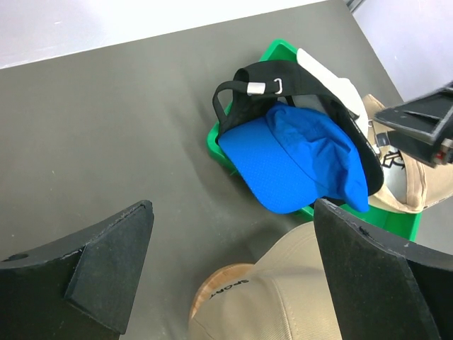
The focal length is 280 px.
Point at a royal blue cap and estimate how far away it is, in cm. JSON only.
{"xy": [293, 156], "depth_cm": 39.3}
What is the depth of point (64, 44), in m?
0.405
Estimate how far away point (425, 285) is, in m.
0.062
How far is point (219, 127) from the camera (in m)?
0.392
